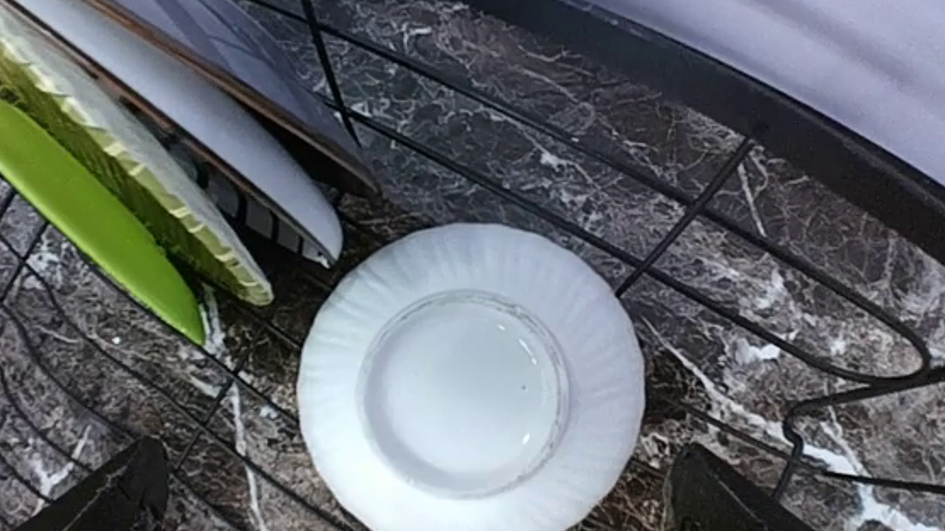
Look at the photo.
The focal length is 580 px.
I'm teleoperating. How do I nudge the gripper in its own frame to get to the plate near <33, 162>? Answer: left 4.2 in; up 1.4 in; forward 2.5 in
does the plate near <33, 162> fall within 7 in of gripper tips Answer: yep
